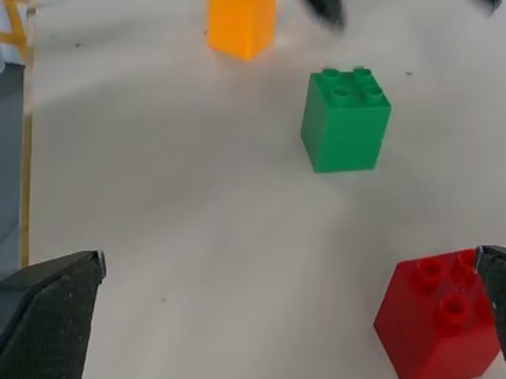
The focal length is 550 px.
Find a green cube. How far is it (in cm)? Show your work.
Position in the image: (348, 112)
Edges: (346, 72), (346, 170)
Apparent span = 170 − 72 = 98 px
Physical span ≈ 4.5 cm
Distance from the camera = focal length × physical span ÷ apparent span = 550 × 4.5 ÷ 98 = 25.3 cm
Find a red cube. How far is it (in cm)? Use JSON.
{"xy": [433, 325], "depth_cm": 16.4}
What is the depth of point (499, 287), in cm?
9.5
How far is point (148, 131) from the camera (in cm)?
27.3
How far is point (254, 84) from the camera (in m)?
0.31
